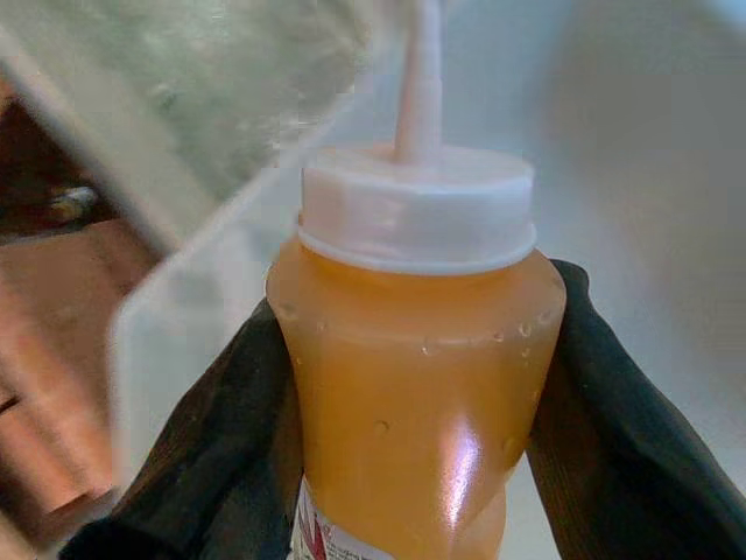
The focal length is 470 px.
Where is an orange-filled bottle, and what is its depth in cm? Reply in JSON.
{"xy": [417, 302], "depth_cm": 6.0}
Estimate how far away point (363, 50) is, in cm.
40.3
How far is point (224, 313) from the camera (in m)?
0.245
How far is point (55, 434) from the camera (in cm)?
34.5
